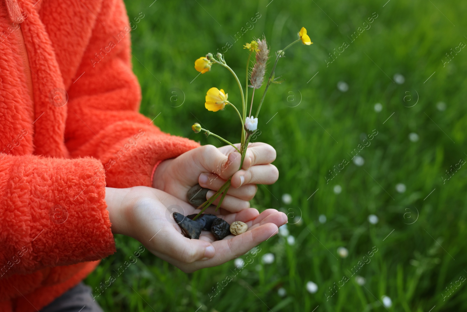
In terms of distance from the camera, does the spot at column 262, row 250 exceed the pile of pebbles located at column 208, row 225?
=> yes
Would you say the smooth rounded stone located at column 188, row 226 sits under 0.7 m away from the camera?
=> yes
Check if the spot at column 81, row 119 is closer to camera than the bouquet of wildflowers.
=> no
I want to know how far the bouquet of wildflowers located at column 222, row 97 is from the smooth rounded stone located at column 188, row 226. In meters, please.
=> 0.108 m
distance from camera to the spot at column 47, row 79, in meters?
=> 0.379 m
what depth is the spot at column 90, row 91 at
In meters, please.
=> 0.447 m
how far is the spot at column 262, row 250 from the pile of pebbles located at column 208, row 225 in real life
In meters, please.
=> 0.172 m
